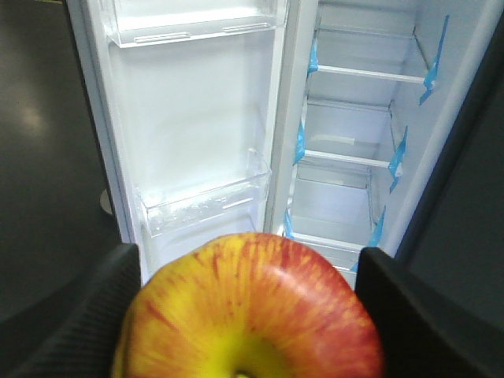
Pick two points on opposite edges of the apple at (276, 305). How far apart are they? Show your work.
Actual span ≈ 5.7 cm
Edges: (131, 305), (361, 305)
Span in the image = 361 - 131 = 230 px
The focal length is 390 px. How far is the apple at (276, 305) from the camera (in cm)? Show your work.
Depth = focal length * actual span / span in the image = 390 * 5.7 / 230 = 9.7 cm
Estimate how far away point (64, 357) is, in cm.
7.3
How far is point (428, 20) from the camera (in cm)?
103.8
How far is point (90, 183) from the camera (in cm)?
191.0
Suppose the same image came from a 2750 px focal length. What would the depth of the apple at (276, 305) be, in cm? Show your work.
Depth = focal length * actual span / span in the image = 2750 * 5.7 / 230 = 68.2 cm
